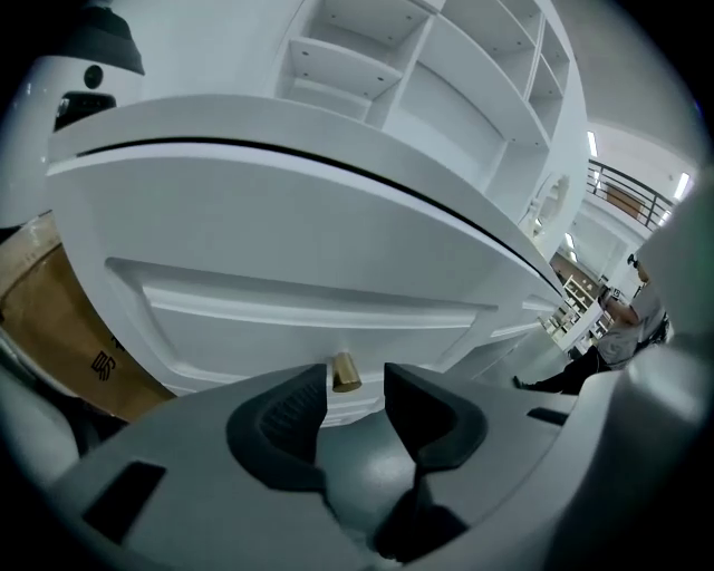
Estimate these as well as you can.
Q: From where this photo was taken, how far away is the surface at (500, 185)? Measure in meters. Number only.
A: 0.644
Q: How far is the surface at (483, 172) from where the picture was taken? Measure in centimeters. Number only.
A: 64.4
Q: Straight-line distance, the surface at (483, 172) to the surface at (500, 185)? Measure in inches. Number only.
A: 4.5
